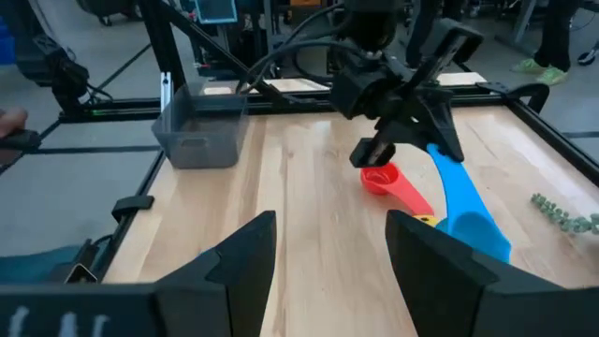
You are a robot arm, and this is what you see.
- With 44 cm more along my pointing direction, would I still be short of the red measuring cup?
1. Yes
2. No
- 2
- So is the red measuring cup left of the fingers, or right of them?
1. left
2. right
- 2
